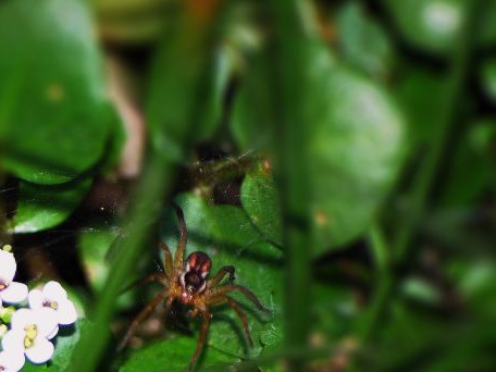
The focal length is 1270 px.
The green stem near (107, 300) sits 0.117 m from the camera.
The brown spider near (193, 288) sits 0.111 m from the camera.
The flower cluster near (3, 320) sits 0.110 m from the camera.
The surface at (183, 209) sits 0.115 m from the camera.
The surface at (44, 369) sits 0.112 m from the camera.
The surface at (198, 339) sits 0.114 m from the camera.
